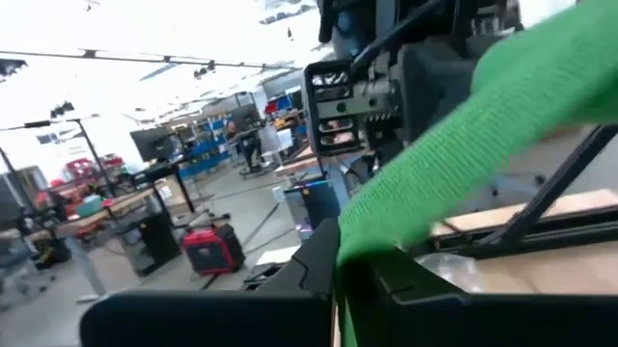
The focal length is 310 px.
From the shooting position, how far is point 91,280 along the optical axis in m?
3.15

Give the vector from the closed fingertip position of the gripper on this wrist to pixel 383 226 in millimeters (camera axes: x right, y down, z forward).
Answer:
(9, -6, -29)

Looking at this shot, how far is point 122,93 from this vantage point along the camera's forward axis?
4.40 metres

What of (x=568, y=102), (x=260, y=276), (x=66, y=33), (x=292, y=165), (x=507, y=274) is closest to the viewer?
(x=568, y=102)

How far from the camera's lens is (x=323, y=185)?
2.38 metres

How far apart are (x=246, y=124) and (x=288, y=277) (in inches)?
201.80

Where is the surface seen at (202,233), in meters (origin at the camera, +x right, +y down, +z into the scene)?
(-0.941, 0.501, 2.708)

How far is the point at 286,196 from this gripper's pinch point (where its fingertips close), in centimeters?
250.8

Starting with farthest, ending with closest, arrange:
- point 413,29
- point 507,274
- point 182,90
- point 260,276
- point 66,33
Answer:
point 182,90 → point 66,33 → point 260,276 → point 507,274 → point 413,29

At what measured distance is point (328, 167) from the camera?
2.23m

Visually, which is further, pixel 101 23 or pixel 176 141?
pixel 176 141

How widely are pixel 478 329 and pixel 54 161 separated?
5.04 m

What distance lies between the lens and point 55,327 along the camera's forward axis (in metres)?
2.71

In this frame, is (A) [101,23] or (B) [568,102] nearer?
(B) [568,102]

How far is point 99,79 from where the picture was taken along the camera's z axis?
4.21m

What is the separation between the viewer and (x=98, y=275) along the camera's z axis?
11.310 feet

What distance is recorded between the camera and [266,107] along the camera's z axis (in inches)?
195.16

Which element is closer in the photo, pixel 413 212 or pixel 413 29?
pixel 413 212

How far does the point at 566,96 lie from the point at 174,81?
527.9cm

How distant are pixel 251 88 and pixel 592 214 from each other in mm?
4927

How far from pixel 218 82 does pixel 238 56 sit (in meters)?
0.51

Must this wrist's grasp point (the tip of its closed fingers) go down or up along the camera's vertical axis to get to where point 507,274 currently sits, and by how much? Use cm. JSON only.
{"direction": "down", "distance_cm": 13.4}

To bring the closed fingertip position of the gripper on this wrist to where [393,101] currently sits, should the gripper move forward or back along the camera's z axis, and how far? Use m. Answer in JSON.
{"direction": "forward", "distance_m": 0.083}

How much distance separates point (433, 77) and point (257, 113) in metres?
5.04

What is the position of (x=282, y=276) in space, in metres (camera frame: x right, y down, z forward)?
(-0.006, 0.020, 0.064)

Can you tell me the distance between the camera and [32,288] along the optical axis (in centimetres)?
373.1

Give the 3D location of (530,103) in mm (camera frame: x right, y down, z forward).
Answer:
(52, -17, 74)
